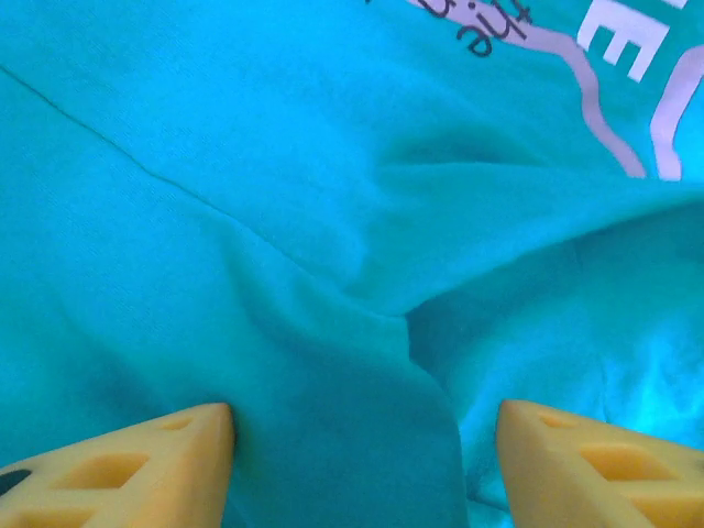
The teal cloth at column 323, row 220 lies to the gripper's left.
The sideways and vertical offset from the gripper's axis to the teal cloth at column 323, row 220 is 1.1 centimeters left and 3.3 centimeters up.
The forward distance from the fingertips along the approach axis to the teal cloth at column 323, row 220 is 3.9 centimeters.
